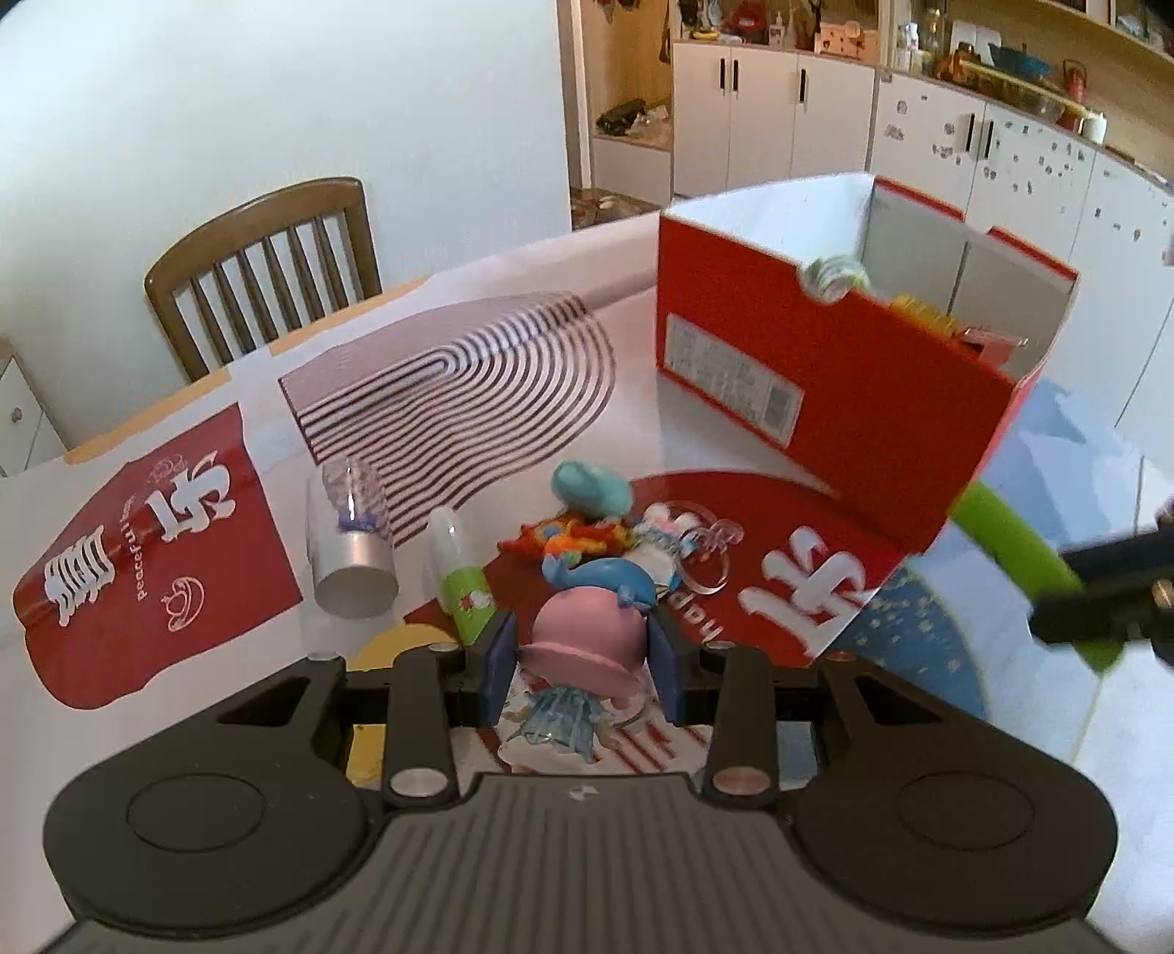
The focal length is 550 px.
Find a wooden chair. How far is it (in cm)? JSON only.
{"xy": [268, 265], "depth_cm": 88.4}
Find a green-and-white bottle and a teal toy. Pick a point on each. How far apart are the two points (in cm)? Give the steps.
Green-and-white bottle: pixel (463, 580), depth ≈ 22.8 cm
Teal toy: pixel (591, 489), depth ≈ 24.5 cm
Offset in the image plane ≈ 6.7 cm
Depth offset = 24.5 - 22.8 = 1.7 cm
Straight-line distance = sqrt(offset in the image plane^2 + depth offset^2) = sqrt(6.7^2 + 1.7^2) = 6.9 cm
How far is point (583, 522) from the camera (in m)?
0.250
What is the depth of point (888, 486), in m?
0.241
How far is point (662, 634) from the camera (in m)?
0.127
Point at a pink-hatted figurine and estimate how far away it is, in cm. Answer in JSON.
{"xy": [588, 661], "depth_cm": 13.5}
